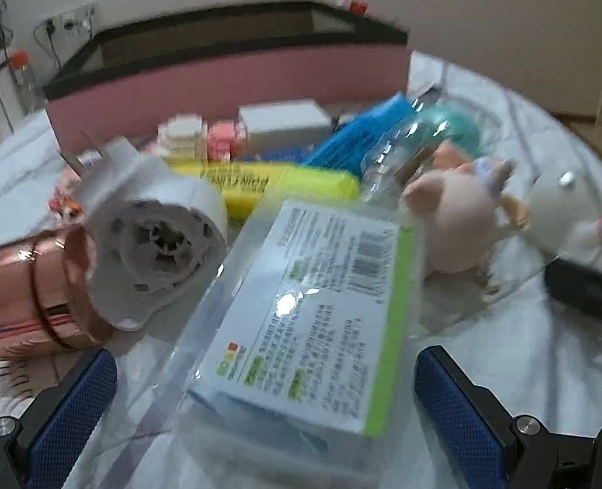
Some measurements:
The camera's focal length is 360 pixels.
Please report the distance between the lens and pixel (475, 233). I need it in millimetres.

119mm

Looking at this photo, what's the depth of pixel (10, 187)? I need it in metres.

0.188m

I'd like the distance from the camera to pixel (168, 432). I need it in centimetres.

9.2cm

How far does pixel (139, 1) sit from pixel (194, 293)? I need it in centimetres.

137.3cm

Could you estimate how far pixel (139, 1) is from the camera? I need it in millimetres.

999mm

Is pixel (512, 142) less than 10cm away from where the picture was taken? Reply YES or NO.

NO

